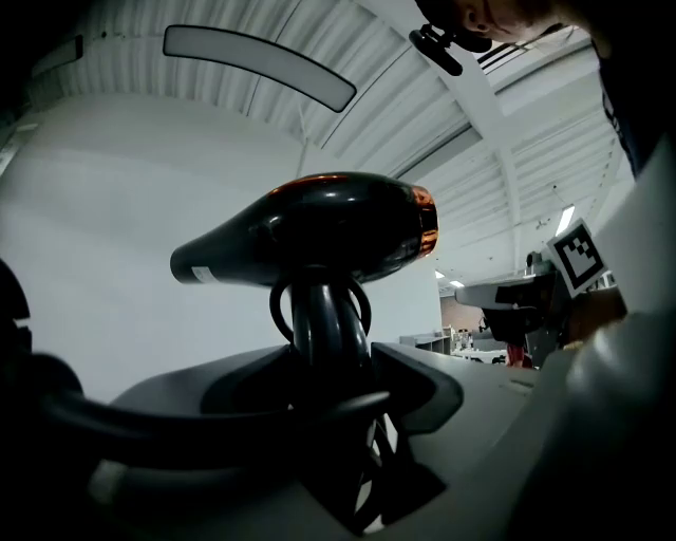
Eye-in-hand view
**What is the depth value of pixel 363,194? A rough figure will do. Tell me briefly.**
Depth: 0.10 meters.

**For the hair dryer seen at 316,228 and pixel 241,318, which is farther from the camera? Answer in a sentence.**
Pixel 241,318 lies farther out.

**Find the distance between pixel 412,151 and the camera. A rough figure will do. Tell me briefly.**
About 1.25 meters.

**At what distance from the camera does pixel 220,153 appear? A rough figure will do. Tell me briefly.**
Close to 0.71 meters.

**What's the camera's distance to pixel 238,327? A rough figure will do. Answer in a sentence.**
It's 0.61 meters away.

